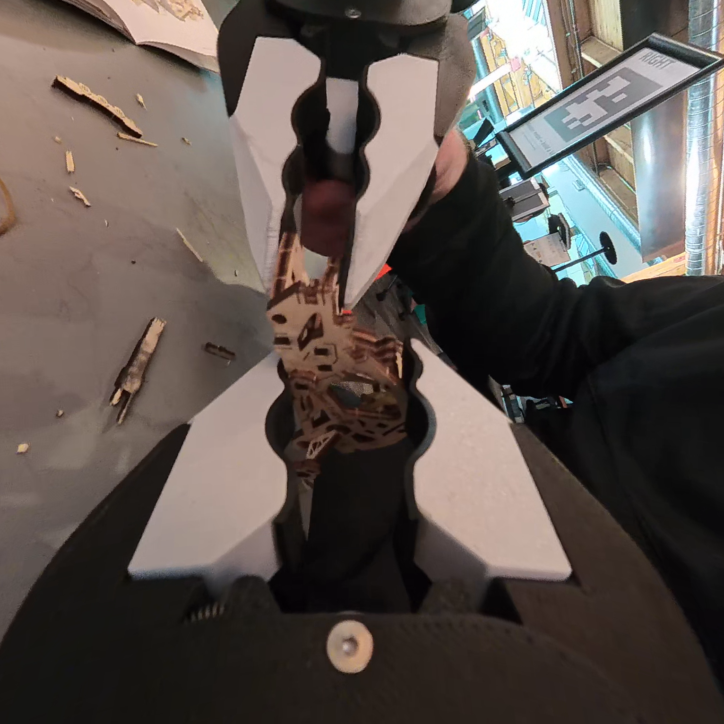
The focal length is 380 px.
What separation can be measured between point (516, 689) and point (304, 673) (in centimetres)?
2.5

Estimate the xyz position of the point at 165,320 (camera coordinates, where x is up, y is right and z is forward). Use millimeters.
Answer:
(20, -99, 189)

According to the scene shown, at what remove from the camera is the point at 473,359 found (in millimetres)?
349

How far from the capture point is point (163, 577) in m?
0.06

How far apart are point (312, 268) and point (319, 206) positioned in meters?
0.17

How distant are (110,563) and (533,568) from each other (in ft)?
0.23

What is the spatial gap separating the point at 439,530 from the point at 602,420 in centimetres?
26.4

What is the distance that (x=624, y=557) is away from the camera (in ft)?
0.21

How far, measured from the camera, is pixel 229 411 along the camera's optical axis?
0.10 meters

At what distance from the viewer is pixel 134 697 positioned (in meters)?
0.04

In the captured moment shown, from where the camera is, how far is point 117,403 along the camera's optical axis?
0.15 m

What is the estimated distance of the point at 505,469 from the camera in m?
0.08

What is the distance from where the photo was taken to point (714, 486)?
0.744 ft

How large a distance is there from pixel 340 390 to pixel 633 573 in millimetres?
87

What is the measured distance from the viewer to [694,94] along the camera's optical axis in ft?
11.06

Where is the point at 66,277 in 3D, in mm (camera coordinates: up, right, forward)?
(34, -121, 154)

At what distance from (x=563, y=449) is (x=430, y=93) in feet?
0.79

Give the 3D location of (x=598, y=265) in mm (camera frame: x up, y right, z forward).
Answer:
(1182, 2925, 4921)
